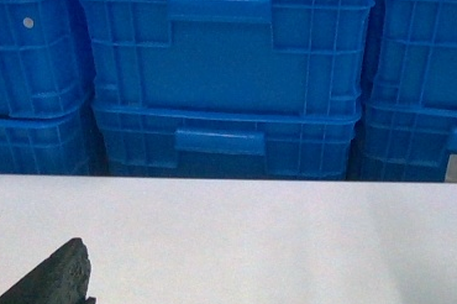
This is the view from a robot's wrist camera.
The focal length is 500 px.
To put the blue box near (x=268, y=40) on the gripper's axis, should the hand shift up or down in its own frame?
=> Down
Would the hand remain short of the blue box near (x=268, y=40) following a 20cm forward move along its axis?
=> Yes
